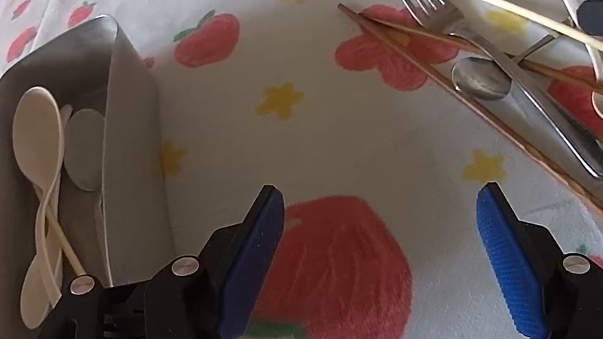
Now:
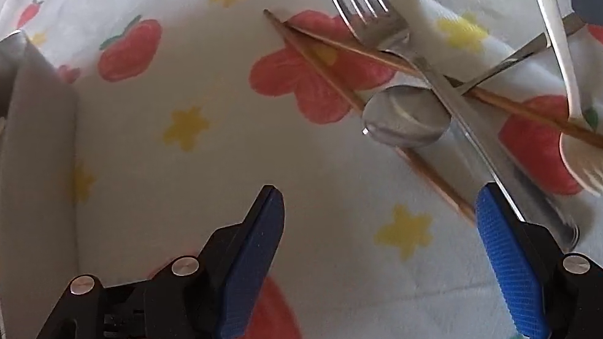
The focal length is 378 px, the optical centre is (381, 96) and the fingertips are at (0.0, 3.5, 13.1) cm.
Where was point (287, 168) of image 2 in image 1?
[380, 127]
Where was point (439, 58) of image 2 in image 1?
[493, 39]
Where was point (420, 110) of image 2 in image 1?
[487, 76]
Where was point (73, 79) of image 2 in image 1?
[150, 66]
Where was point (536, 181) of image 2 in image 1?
[583, 125]
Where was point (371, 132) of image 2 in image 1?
[448, 95]
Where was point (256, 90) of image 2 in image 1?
[343, 67]
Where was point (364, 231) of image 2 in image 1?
[451, 172]
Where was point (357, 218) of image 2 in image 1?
[445, 161]
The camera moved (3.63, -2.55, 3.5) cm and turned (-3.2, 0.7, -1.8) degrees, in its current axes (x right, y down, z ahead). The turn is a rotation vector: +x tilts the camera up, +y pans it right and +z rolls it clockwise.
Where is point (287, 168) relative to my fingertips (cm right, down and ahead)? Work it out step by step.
Match in image 1: (380, 127)
Lens distortion: small
With the camera's turn undone = (380, 127) rotated by (3.2, -0.7, 1.8) degrees = (375, 106)
Shift in x = 375 - 287 = 88 px
Pixels from centre = 375 - 381 = -6 px
Depth = (focal length * move right - pixels from centre * move ahead) / shift = (378 * 3.63 - (-6) * 3.5) / 88 = (1372.14 - (-21)) / 88 = 1393.14 / 88 = 15.8 cm
Right of the camera ≈ -4.1 cm
Down from the camera ≈ 3.2 cm
From the fingertips = (right, down, depth) - fingertips = (-4.1, 3.2, 15.8) - (0.0, 3.5, 13.1) = (-4.1, -0.3, 2.7) cm
Would the fingertips close on that exact spot? no
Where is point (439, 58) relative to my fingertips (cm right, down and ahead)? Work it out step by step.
Match in image 1: (493, 39)
Lens distortion: too large to triangulate
Depth ≈ 18.2 cm
Right of the camera = (x - centre x) * depth / focal length = (439 - 381) * 18.2 / 378 = 2.8 cm
Down from the camera = (y - centre y) * depth / focal length = (58 - 96) * 18.2 / 378 = -1.8 cm
From the fingertips = (right, down, depth) - fingertips = (2.8, -1.8, 18.2) - (0.0, 3.5, 13.1) = (2.8, -5.3, 5.1) cm
Would the fingertips close on that exact spot? no
